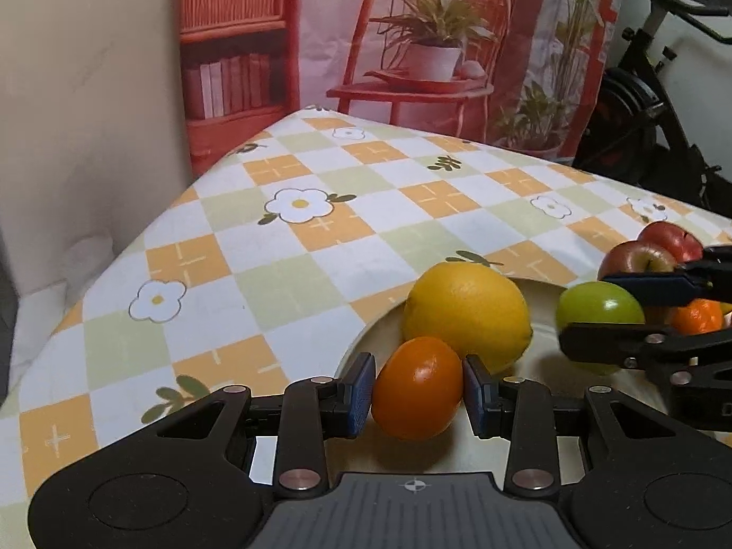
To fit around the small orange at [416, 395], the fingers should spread 33 mm.
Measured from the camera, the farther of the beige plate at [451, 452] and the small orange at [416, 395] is the beige plate.
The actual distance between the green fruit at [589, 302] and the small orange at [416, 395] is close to 105 mm.
